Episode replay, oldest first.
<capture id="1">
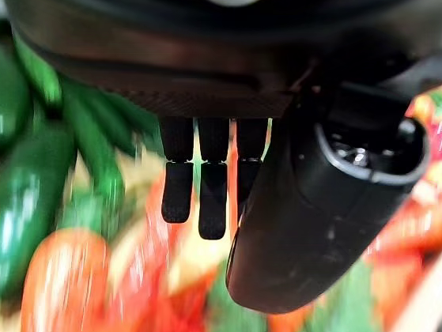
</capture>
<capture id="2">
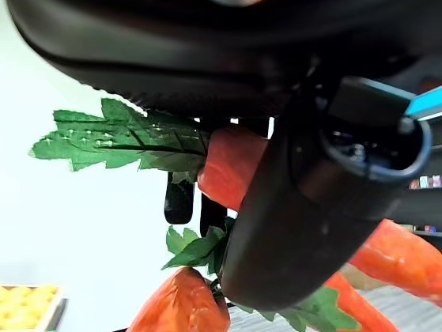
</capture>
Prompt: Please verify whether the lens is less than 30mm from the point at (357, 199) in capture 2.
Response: No

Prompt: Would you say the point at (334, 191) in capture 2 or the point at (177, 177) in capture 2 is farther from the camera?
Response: The point at (177, 177) in capture 2

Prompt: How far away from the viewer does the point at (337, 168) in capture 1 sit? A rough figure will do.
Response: 47mm

